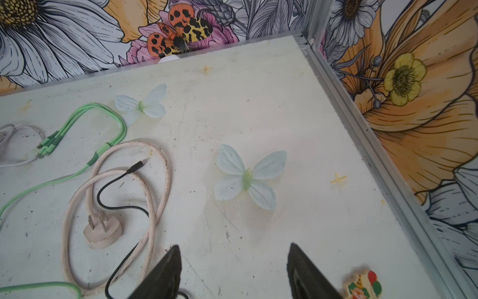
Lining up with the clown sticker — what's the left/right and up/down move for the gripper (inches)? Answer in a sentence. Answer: For the TCP to aim directly at the clown sticker, the required in-plane correction is 5.3 inches to the right and 3.9 inches down.
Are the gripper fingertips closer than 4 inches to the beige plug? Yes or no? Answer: no
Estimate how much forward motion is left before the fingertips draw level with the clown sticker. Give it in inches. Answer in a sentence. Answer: Along the tool axis, the clown sticker sits beyond the tool tip by 1.4 inches.
